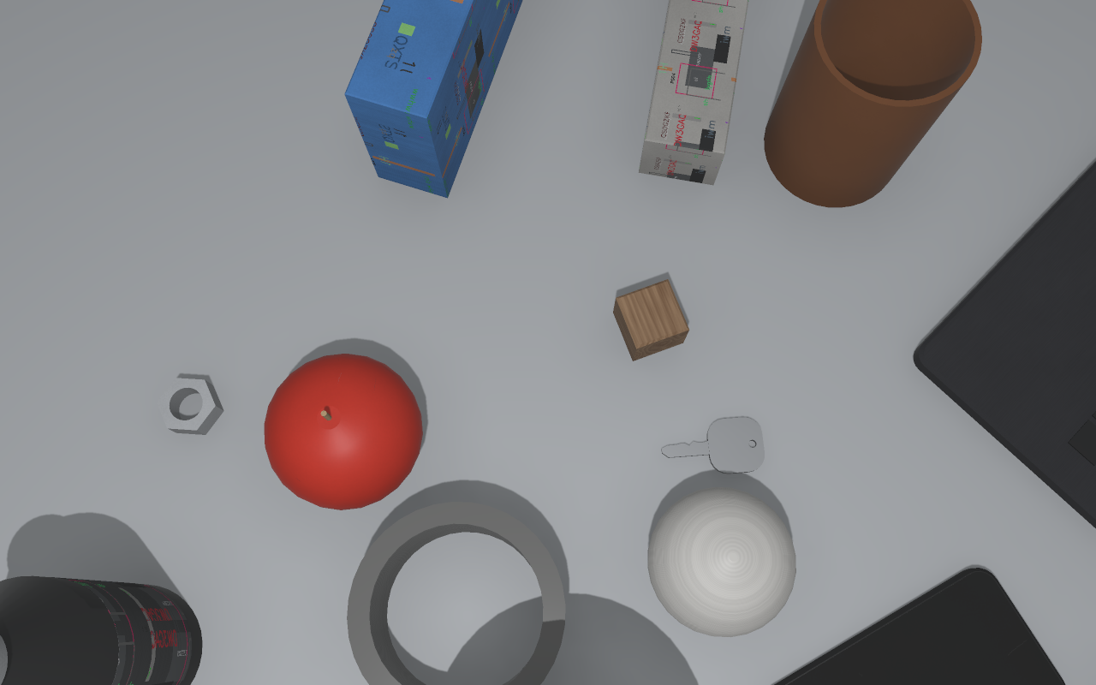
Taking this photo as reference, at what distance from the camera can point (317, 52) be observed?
0.570 m

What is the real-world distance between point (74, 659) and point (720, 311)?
0.333m

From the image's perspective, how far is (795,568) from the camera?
45.0cm

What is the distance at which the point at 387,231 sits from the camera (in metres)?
0.542

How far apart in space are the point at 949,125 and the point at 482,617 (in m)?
0.360

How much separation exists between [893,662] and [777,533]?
0.096 metres

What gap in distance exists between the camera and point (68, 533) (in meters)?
0.503

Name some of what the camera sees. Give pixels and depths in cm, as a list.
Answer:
- ball [722, 562]: 43.2 cm

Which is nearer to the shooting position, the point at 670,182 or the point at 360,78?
the point at 360,78

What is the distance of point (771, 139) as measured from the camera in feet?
1.756

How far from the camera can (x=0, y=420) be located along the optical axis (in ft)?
1.698

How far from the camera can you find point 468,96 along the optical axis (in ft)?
1.713

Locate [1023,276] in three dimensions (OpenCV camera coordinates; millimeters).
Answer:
(243, -33, 520)

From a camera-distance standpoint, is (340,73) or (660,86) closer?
(660,86)

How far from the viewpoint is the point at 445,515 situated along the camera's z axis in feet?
1.496

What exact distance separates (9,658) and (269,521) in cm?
16.2

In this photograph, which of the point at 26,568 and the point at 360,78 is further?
the point at 26,568

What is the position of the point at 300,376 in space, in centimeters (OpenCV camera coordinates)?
(-11.2, 1.5, 46.2)
